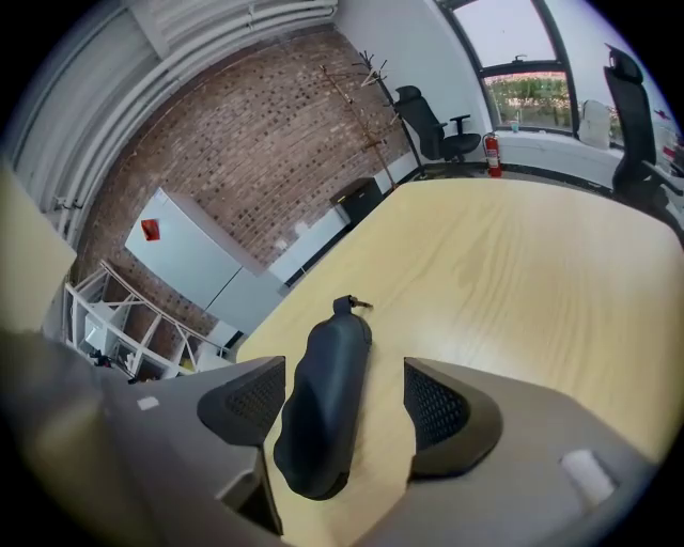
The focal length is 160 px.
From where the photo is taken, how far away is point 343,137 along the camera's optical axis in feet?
5.01

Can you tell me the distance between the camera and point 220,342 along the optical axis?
182.1 centimetres

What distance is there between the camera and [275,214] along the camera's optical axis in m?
1.60

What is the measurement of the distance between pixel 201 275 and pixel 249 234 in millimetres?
731

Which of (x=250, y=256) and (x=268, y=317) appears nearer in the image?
(x=268, y=317)

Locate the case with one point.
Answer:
(325,401)

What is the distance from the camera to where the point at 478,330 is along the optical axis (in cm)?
11.9

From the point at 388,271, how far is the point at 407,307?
67 mm

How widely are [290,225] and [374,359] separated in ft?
5.97

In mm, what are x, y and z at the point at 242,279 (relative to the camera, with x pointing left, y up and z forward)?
(794, -12, 1157)

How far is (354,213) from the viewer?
1492 mm

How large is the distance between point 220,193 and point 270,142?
0.71 meters

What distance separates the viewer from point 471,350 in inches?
4.41

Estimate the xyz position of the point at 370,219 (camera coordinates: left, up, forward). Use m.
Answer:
(-0.064, 0.136, 0.362)

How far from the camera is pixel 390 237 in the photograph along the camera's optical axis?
277 millimetres

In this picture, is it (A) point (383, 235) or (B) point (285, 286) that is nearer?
(A) point (383, 235)

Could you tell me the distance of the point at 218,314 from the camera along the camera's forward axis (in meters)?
1.16

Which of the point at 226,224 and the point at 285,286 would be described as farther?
the point at 285,286
